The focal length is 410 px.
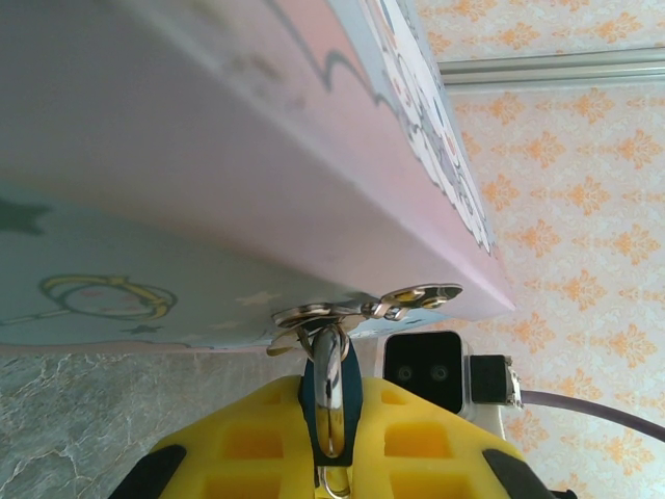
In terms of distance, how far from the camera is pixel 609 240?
0.59 m

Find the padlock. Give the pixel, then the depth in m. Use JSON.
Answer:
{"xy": [350, 381], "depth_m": 0.078}

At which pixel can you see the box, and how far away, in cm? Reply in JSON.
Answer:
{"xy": [260, 177], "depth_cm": 3.8}

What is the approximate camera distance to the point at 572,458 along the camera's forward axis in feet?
1.84

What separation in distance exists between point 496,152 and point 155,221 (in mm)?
703

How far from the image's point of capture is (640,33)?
0.56m

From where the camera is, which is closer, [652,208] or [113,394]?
[113,394]

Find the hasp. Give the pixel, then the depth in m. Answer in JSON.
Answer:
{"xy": [365, 305], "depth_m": 0.077}

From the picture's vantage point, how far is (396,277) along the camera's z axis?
6.6 centimetres

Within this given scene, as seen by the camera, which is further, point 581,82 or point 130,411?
point 581,82

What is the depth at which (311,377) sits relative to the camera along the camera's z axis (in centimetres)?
7.8

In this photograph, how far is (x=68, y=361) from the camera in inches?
5.38

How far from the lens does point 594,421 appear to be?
56.0 cm

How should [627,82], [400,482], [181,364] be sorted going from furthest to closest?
[627,82], [181,364], [400,482]

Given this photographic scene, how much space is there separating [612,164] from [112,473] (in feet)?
2.33

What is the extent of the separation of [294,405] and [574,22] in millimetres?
684

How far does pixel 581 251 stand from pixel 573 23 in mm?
319

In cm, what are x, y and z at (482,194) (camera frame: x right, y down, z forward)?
(25.0, -9.0, 65.7)

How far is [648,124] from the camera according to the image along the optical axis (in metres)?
0.60

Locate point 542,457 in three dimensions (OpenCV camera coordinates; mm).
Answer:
(305, 293, 572)
